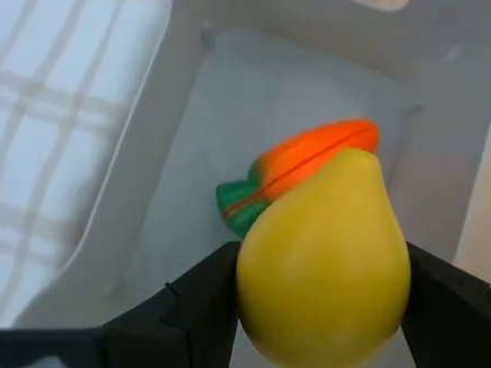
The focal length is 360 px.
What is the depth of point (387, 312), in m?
0.076
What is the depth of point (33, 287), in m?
0.163
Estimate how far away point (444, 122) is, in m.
0.170
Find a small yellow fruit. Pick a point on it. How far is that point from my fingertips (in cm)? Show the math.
Where the fingertips would meet: at (315, 254), depth ≈ 10.9 cm
Small yellow fruit: at (324, 262), depth ≈ 7.2 cm
Ahead = object depth - fingertip depth = 7.2 - 10.9 = -3.7 cm
Right of the fingertips ≈ -0.2 cm
Down from the fingertips ≈ -0.4 cm
Distance = sqrt(ahead^2 + right^2 + down^2) = sqrt((-3.7)^2 + (-0.2)^2 + (-0.4)^2) = 3.7 cm
